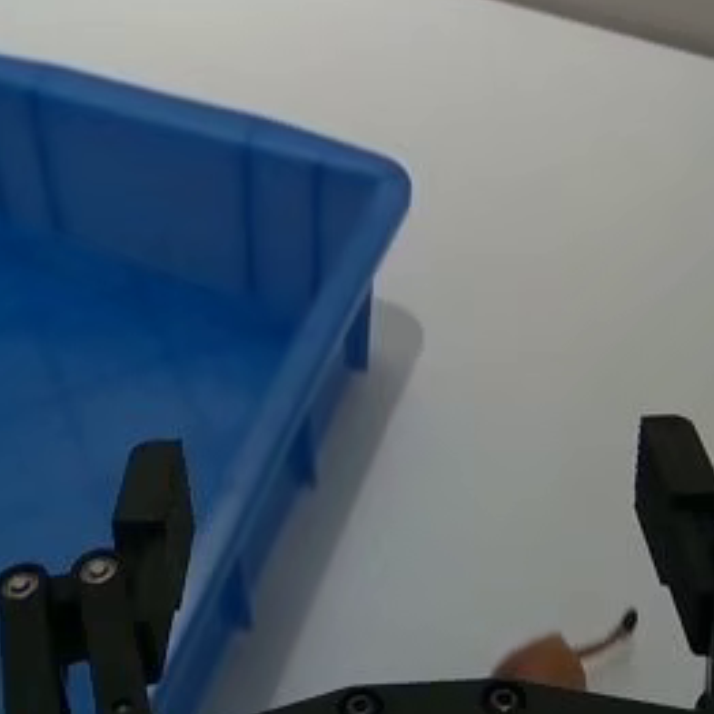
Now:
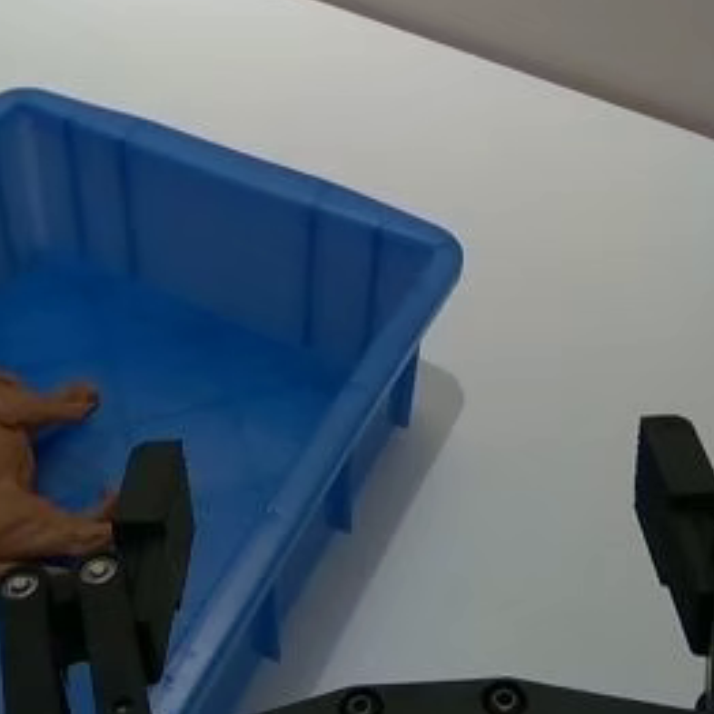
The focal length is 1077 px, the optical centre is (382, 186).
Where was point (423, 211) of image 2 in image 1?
[364, 141]
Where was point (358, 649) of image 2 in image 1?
[332, 610]
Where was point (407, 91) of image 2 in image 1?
[334, 17]
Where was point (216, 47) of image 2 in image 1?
out of view
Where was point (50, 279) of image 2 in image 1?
out of view
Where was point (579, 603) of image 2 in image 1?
[559, 536]
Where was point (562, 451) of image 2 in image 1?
[528, 379]
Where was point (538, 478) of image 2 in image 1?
[505, 410]
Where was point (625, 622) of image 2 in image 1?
[608, 551]
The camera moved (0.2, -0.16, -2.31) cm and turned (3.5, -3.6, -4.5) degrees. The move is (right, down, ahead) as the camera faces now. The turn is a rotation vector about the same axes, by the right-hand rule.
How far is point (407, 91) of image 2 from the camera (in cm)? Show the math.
Match in image 1: (334, 17)
Lens distortion: small
With the camera's turn undone = (334, 17) rotated by (-3.5, 3.6, 4.5) degrees = (412, 83)
Shift in y = 83 - 91 = -8 px, too small to triangulate
Estimated depth ≈ 52.9 cm
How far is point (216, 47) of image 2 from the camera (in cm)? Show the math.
Match in image 1: out of view, so can't triangulate
Estimated depth ≈ 54.3 cm
